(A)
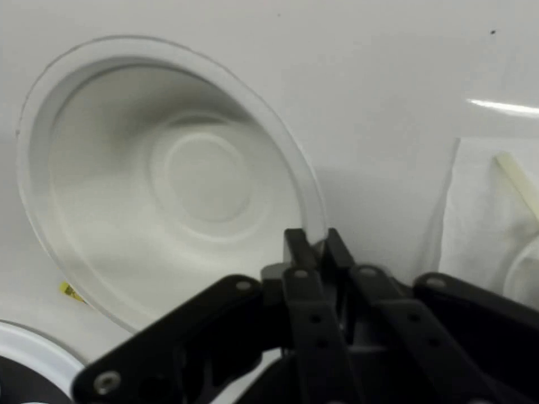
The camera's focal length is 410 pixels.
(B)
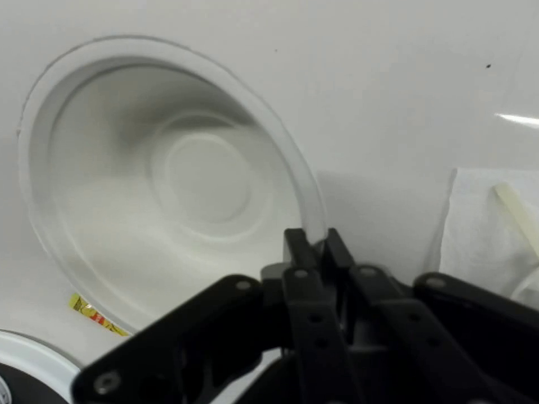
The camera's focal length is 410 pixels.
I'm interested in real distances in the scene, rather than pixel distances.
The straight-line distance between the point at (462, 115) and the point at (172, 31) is 208 millimetres.
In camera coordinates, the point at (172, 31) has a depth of 283 millimetres.
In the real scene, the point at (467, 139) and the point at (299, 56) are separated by 131 millimetres, point to point.
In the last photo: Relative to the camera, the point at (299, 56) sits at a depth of 284 millimetres.
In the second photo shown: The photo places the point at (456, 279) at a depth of 127 millimetres.
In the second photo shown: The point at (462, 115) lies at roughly 293 millimetres from the camera.
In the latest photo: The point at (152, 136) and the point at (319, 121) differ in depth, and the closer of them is the point at (152, 136).
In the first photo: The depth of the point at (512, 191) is 320 millimetres.
